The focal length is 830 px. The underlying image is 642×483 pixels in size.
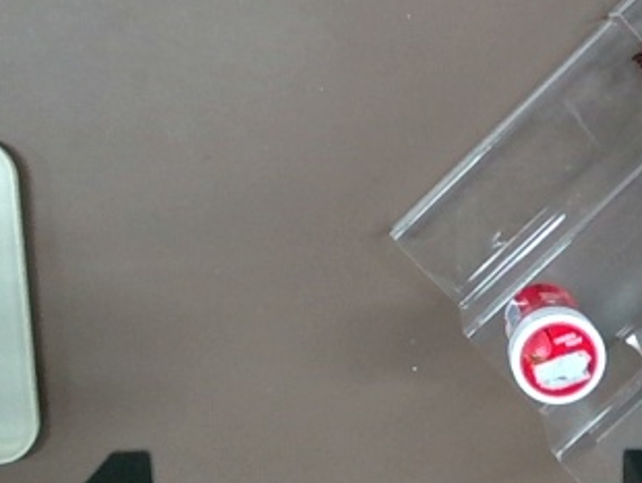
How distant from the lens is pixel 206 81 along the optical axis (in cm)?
62.7

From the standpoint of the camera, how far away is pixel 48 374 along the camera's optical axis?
692 millimetres

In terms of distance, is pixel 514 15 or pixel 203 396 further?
pixel 203 396

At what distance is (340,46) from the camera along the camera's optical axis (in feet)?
1.987

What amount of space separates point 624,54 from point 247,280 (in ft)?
1.087

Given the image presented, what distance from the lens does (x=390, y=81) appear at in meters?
0.605

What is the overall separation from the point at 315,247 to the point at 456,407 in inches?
6.49

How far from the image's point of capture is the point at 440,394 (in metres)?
0.640

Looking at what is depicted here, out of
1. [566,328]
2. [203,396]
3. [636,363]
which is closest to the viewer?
[566,328]

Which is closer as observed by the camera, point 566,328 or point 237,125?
point 566,328

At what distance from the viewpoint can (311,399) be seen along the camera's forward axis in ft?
2.159

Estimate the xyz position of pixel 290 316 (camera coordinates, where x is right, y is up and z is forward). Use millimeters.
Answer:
(-22, -57, 650)

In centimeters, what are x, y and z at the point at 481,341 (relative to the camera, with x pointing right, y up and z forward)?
(11.6, -7.2, 59.3)

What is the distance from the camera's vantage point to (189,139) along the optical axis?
63.8cm

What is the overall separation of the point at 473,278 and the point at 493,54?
0.555 feet

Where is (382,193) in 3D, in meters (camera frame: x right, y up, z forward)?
(0.046, 0.036, 0.622)

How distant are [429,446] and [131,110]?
34.4 centimetres

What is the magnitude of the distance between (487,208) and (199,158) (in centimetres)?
22.1

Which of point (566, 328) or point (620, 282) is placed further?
point (620, 282)

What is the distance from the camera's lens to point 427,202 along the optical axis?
2.013 ft

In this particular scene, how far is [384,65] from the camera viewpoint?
0.603 m

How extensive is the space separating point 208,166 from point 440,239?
0.184 m

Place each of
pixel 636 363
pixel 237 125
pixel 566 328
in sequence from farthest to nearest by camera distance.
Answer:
pixel 237 125 → pixel 636 363 → pixel 566 328
